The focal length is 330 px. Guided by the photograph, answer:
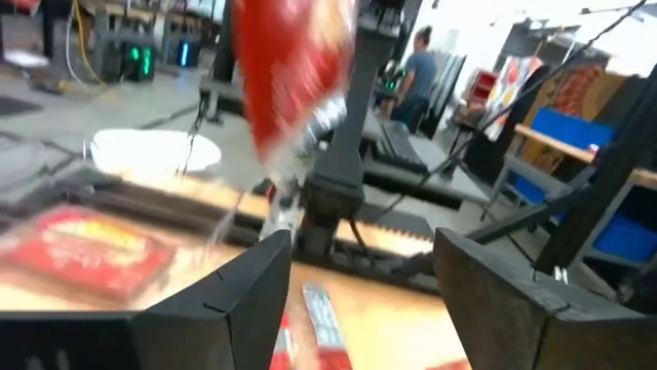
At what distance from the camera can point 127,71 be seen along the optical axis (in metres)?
4.140

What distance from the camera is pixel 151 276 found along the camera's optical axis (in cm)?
34.9

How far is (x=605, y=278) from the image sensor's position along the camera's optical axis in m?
2.405

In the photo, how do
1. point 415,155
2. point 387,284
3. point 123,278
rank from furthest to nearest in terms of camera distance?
point 415,155 → point 387,284 → point 123,278

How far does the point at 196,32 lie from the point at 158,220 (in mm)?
5295

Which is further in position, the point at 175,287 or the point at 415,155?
the point at 415,155

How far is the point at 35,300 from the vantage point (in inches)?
12.57

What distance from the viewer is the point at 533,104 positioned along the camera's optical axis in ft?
12.094

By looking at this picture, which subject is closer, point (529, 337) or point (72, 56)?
point (529, 337)

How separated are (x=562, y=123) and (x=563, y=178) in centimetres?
48.8

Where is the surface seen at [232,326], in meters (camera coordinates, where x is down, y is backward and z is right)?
(0.025, -0.061, -0.018)

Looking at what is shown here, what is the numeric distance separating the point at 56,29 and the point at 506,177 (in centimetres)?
494.6

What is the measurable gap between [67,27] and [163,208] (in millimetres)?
4488

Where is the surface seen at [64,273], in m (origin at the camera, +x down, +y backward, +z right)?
(0.087, -0.335, -0.272)

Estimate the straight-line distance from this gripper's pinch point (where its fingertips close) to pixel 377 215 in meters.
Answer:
0.640

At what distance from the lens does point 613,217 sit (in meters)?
2.142

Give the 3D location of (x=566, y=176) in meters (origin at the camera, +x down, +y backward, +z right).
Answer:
(-0.103, -2.813, 2.003)

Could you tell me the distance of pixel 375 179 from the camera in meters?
0.830

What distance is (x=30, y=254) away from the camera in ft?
1.079

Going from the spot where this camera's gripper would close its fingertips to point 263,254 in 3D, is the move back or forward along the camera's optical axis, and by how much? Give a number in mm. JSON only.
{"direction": "back", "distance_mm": 26}

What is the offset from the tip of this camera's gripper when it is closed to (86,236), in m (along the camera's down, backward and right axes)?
(0.029, -0.218, -0.253)

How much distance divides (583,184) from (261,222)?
1.533ft

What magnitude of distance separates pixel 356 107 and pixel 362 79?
4.7 cm

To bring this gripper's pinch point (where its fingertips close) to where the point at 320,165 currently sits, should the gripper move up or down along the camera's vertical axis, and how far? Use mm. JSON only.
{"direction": "up", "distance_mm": 49}

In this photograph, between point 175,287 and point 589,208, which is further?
point 589,208

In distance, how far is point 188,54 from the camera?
4.948 m

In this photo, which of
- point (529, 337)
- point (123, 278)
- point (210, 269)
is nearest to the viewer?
point (529, 337)
